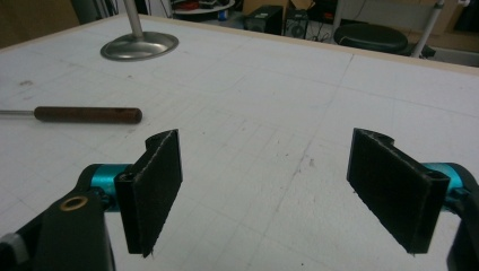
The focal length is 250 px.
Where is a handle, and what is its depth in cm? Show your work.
Location: (55, 114)
Edges: (34, 114), (141, 115)
Span in the image = √((141 - 34)² + (115 - 114)²) = 107 px
True span ≈ 12.7 cm
Distance = focal length · true span / span in the image = 250 · 12.7 / 107 = 29.7 cm
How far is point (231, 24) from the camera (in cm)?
284.6
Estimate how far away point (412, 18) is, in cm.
157.3
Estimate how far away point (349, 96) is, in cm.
32.5
